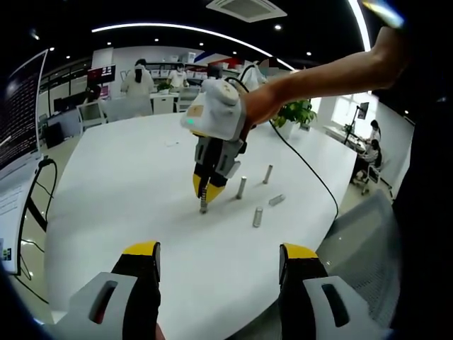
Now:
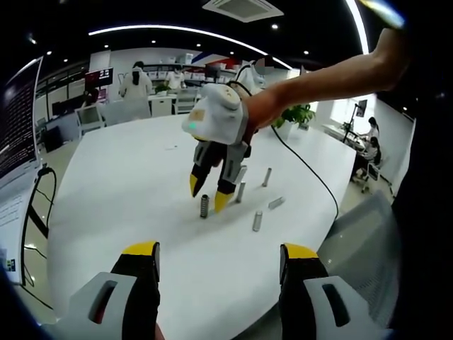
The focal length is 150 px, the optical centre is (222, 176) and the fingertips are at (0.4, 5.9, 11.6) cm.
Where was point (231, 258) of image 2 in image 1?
[230, 254]
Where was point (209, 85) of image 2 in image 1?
[208, 80]
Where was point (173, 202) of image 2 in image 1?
[173, 199]
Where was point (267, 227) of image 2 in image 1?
[267, 224]
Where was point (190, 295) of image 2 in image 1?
[190, 292]
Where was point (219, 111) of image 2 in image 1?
[217, 107]
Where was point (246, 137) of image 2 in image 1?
[243, 133]
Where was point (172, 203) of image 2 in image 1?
[172, 200]
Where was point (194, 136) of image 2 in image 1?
[192, 131]
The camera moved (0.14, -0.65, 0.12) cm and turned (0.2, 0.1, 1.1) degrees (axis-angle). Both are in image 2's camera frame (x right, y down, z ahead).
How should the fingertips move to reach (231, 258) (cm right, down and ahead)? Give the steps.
Same point in image 1: (230, 254)
Lens distortion: too large to triangulate
Depth ≈ 23.4 cm
Right of the camera ≈ 1.5 cm
Down from the camera ≈ 14.3 cm
From the fingertips = (right, down, depth) - fingertips = (1.5, 14.3, 23.4) - (0.4, 5.9, 11.6) = (1.1, 8.4, 11.8) cm
Between the fingers? no
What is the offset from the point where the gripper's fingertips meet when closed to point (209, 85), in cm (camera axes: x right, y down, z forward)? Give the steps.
Same point in image 1: (208, 80)
Lens distortion: too large to triangulate
Depth ≈ 15.4 cm
Right of the camera ≈ -1.6 cm
Down from the camera ≈ -10.9 cm
From the fingertips = (right, down, depth) - fingertips = (-1.6, -10.9, 15.4) - (0.4, 5.9, 11.6) = (-2.0, -16.8, 3.8) cm
Between the fingers? no
